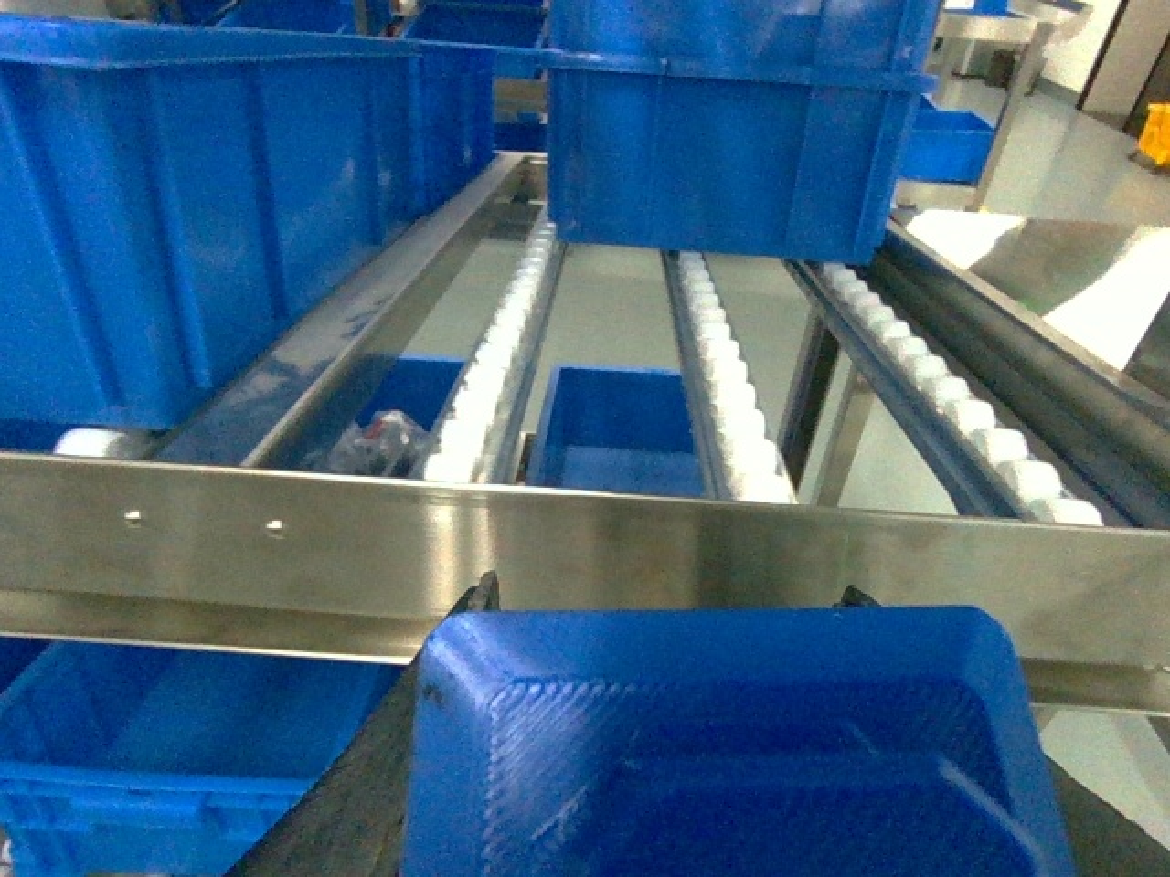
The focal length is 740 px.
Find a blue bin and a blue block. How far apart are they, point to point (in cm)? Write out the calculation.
Blue bin: pixel (741, 126), depth ≈ 66.0 cm
Blue block: pixel (640, 766), depth ≈ 6.4 cm
Difference in the image plane ≈ 34.5 cm
Depth difference = 66.0 - 6.4 = 59.6 cm
Total distance = √(difference in the image plane² + depth difference²) = √(34.5² + 59.6²) = 68.9 cm
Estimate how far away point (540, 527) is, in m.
0.283
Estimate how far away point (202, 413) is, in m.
0.328
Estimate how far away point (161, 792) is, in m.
0.599
